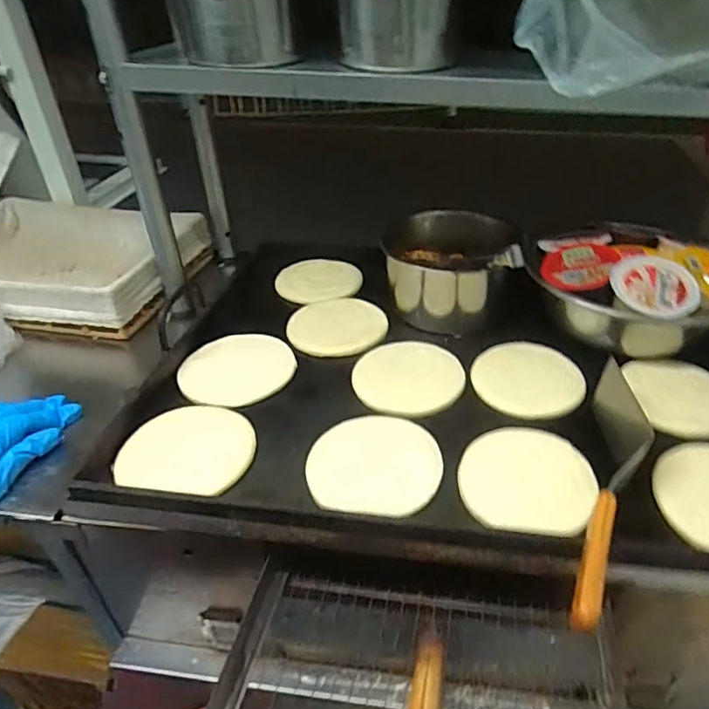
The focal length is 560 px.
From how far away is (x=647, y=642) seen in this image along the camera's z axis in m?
0.48

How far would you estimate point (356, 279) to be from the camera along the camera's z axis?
2.759ft

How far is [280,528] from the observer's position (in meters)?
0.48

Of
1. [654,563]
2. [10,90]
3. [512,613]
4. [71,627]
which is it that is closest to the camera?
[654,563]

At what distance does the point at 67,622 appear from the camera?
739 millimetres

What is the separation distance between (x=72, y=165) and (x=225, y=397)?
0.76 metres

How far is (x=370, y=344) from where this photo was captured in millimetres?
690

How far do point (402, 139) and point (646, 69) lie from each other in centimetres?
31.7

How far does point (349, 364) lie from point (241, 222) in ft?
1.54

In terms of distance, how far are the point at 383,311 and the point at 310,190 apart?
0.32 metres

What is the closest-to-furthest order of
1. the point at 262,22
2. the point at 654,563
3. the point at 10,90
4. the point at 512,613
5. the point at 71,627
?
the point at 654,563
the point at 512,613
the point at 262,22
the point at 71,627
the point at 10,90

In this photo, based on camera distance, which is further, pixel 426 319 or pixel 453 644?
pixel 426 319

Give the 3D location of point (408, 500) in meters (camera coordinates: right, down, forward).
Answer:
(0.049, 0.125, 0.487)

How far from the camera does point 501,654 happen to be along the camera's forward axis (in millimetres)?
570

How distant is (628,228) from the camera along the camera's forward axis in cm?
73.6

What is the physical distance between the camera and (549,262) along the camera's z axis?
65.2cm

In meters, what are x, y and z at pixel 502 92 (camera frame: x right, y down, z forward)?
(0.152, -0.268, 0.543)

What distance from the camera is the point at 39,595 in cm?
69.9

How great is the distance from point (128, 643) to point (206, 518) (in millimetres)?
267

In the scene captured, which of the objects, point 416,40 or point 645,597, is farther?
point 416,40

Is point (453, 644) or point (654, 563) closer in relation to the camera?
point (654, 563)

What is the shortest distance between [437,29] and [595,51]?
190 mm

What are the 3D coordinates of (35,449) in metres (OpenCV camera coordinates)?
(-0.310, 0.092, 0.595)
